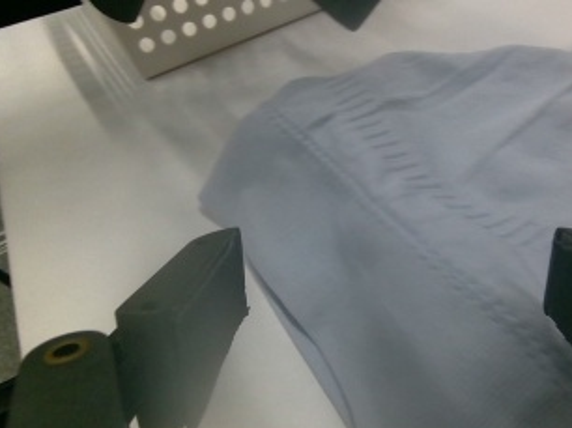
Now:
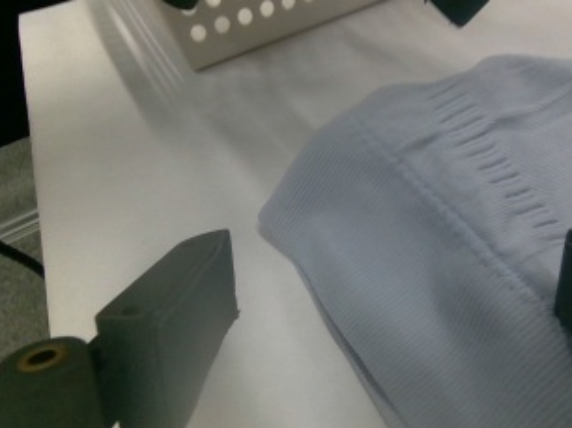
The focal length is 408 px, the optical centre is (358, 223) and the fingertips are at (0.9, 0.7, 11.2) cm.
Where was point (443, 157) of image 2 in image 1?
[338, 131]
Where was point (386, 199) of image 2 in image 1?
[297, 172]
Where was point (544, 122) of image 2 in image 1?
[433, 104]
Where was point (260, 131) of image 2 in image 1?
[203, 130]
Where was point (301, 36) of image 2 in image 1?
[243, 45]
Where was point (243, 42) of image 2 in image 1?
[190, 51]
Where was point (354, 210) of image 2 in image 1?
[274, 183]
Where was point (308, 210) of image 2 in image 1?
[239, 188]
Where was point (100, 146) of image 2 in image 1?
[59, 150]
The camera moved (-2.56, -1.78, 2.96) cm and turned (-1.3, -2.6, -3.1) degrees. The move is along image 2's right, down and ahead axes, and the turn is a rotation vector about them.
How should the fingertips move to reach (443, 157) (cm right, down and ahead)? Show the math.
In image 1: (338, 131)
Lens distortion: small
With the camera's turn undone = (338, 131) rotated by (1.3, 2.6, 3.1) degrees = (362, 121)
Shift in x = 362 - 443 = -81 px
Pixels from centre = 362 - 358 = 4 px
Depth = (focal length * move right - pixels from centre * move ahead) / shift = (408 * (-2.56) - 4 * 2.96) / (-81) = (-1044.48 - 11.84) / (-81) = -1056.32 / (-81) = 13.0 cm
Right of the camera = (x - centre x) * depth / focal length = (443 - 358) * 13.0 / 408 = 2.7 cm
Down from the camera = (y - centre y) * depth / focal length = (157 - 223) * 13.0 / 408 = -2.1 cm
From the fingertips = (right, down, depth) - fingertips = (2.7, -2.1, 13.0) - (0.9, 0.7, 11.2) = (1.8, -2.8, 1.8) cm
Between the fingers? no
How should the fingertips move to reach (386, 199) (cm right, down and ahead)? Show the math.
In image 1: (297, 172)
Lens distortion: small
With the camera's turn undone = (297, 172) rotated by (1.3, 2.6, 3.1) degrees = (319, 160)
Shift in x = 319 - 386 = -67 px
Pixels from centre = 319 - 358 = -39 px
Depth = (focal length * move right - pixels from centre * move ahead) / shift = (408 * (-2.56) - (-39) * 2.96) / (-67) = (-1044.48 - (-115.44)) / (-67) = -929.04 / (-67) = 13.9 cm
Right of the camera = (x - centre x) * depth / focal length = (386 - 358) * 13.9 / 408 = 1.0 cm
Down from the camera = (y - centre y) * depth / focal length = (199 - 223) * 13.9 / 408 = -0.8 cm
From the fingertips = (right, down, depth) - fingertips = (1.0, -0.8, 13.9) - (0.9, 0.7, 11.2) = (0.1, -1.5, 2.7) cm
Between the fingers? no
